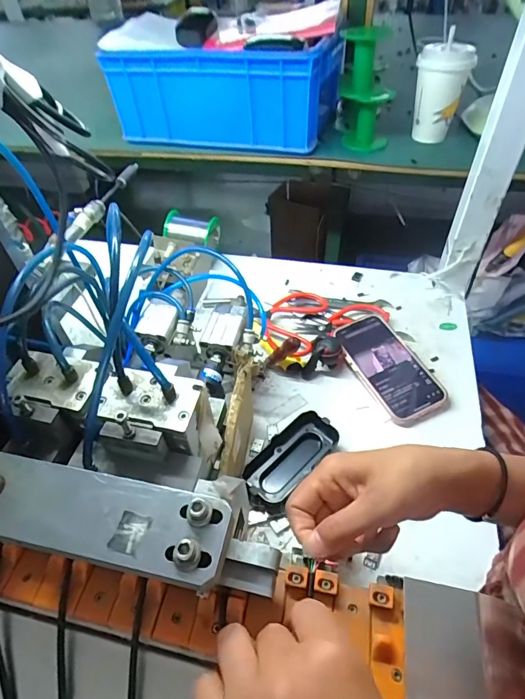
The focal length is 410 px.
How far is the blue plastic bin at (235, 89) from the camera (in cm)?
66.9
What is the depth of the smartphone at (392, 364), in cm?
51.7
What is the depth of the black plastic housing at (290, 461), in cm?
43.9
